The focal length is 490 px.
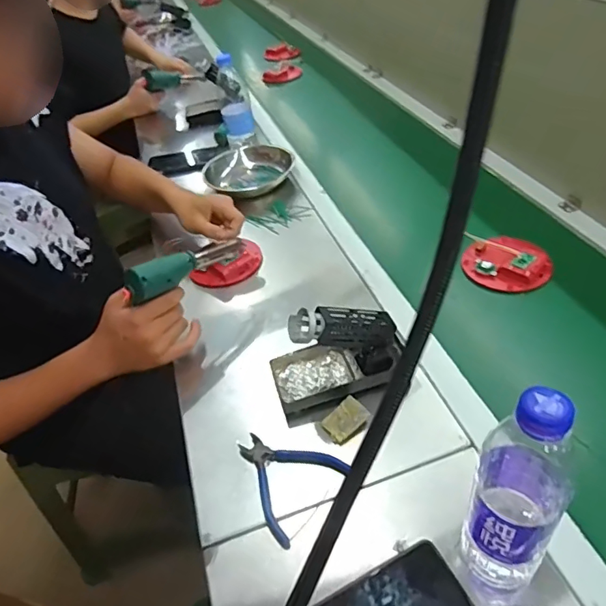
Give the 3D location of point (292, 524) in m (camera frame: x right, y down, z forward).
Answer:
(-0.011, 0.222, 0.491)

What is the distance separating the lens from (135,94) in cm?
135.4

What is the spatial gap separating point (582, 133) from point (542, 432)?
26.55 inches

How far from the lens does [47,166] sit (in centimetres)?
75.2

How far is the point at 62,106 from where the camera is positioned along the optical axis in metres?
0.845

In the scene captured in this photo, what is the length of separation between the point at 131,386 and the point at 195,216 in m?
0.363

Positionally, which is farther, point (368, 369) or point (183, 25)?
point (183, 25)

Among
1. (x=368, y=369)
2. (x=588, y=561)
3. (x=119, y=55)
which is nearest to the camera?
(x=588, y=561)

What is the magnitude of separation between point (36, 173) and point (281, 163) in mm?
495

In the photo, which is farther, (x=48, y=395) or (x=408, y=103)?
(x=408, y=103)

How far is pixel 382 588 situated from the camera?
0.422 meters

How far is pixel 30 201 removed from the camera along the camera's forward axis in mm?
687

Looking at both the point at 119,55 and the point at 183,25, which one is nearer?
the point at 119,55

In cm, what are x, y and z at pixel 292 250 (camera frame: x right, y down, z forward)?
(-1.8, -9.2, 85.8)

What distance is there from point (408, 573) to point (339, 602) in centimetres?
6.4

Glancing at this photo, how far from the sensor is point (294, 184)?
3.271ft

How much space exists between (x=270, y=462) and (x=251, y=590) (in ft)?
0.414

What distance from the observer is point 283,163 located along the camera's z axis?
105.6 centimetres

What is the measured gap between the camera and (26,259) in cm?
67.0

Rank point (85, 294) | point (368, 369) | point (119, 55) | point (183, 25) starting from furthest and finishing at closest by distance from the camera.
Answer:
point (183, 25) > point (119, 55) > point (85, 294) > point (368, 369)

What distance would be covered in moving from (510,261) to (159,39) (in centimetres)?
178.0

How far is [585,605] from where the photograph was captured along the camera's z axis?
0.409 meters

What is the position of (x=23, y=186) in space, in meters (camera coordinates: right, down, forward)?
(-0.389, -0.162, 0.682)
